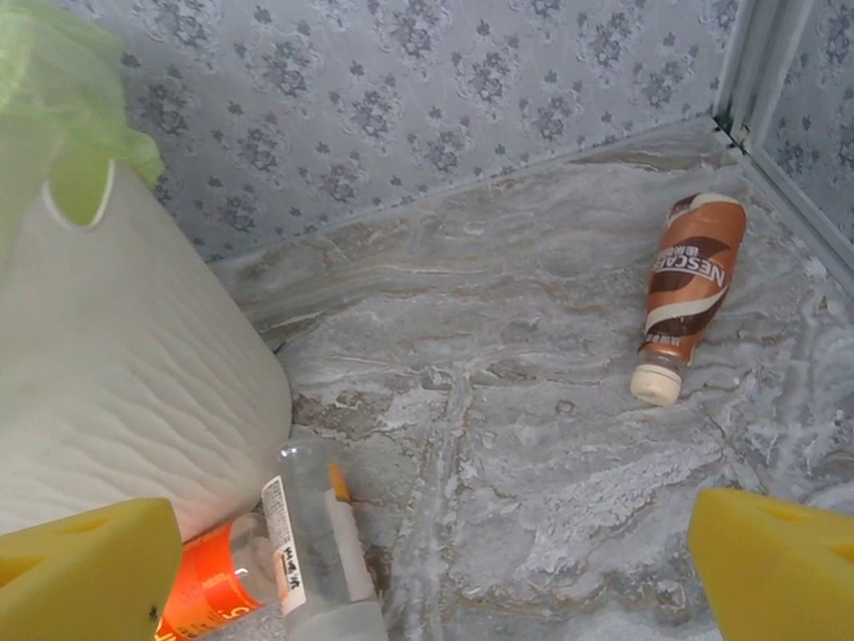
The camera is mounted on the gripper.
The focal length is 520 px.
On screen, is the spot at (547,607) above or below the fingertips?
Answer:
below
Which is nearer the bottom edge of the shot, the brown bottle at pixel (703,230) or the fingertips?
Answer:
the fingertips
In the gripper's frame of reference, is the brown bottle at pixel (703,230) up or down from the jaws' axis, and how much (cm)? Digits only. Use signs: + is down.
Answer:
3.0
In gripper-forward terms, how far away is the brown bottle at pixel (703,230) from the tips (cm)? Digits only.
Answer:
30.2
